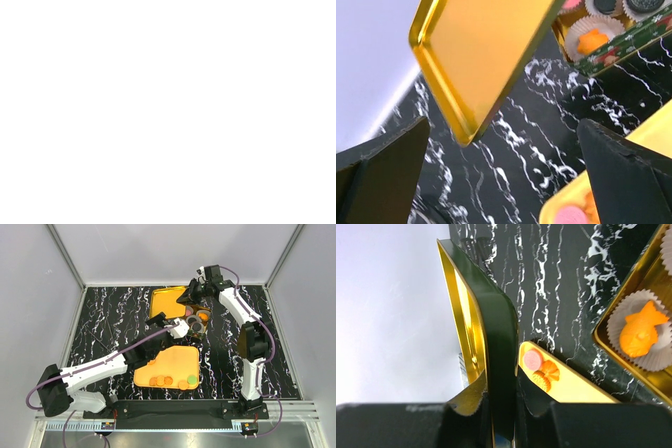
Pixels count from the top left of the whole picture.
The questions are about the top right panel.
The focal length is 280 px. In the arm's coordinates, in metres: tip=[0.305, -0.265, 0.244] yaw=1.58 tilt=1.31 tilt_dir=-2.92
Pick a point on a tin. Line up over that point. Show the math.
Tin: at (634, 36)
Spot straight below the gripper: (625, 166)
Error right in the picture ≈ 0.040 m
Error up in the picture ≈ 0.142 m
Picture right, in the arm's axes = (cos(yaw), sin(yaw)) = (cos(1.58), sin(1.58)) = (-0.009, 1.000)
Picture up, in the arm's axes = (-sin(yaw), cos(yaw)) = (-1.000, -0.009)
Move = error right * picture right + error up * picture up = 0.040 * (-0.009, 1.000) + 0.142 * (-1.000, -0.009) = (-0.142, 0.039) m
Goal = tip + move = (0.305, -0.265) + (-0.142, 0.039) = (0.163, -0.226) m
Length of the move = sqrt((-0.142)^2 + 0.039^2) = 0.147 m
Lined up before moving (within 0.02 m)? 0.147 >= 0.02, so no
